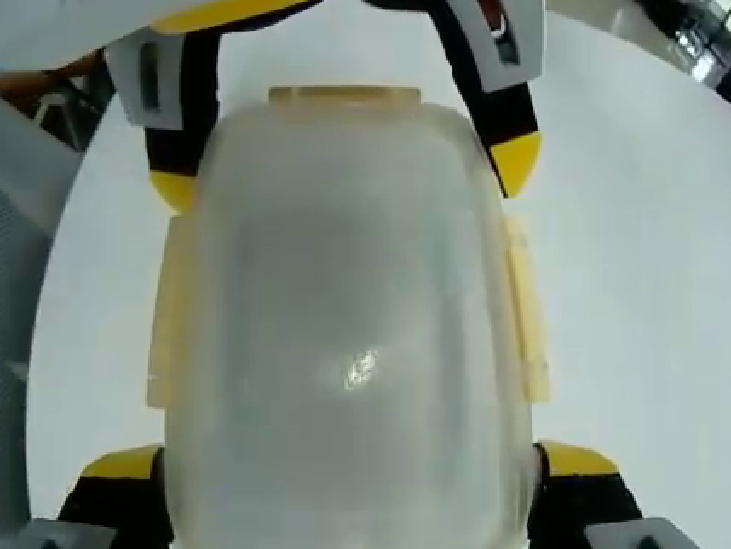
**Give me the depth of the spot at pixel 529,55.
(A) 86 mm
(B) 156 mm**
(A) 86 mm

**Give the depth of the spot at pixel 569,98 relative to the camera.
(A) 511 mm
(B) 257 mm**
(B) 257 mm

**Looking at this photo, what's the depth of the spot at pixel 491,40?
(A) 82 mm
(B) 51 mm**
(A) 82 mm

